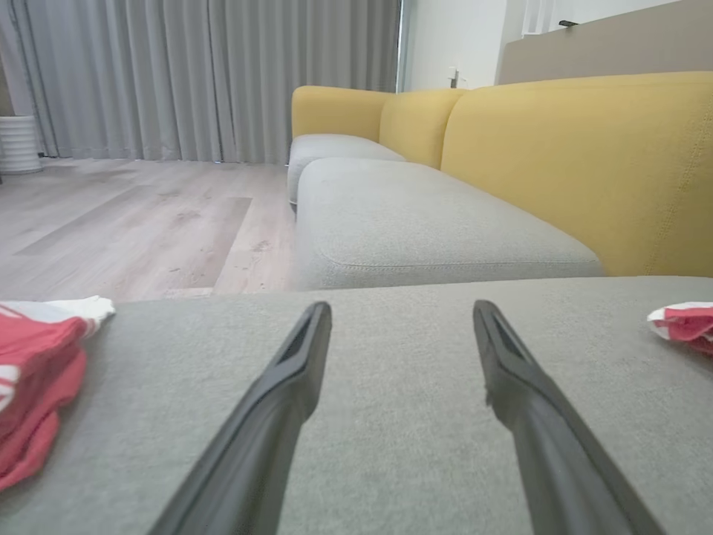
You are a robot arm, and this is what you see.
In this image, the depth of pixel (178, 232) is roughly 1.63 m.
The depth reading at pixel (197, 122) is 3.26 m.
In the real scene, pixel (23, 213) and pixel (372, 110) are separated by 2.02 m, point to point.
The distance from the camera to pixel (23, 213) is 1.80 m.
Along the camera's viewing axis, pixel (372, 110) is 2.59 m out.
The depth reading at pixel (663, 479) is 0.17 m.
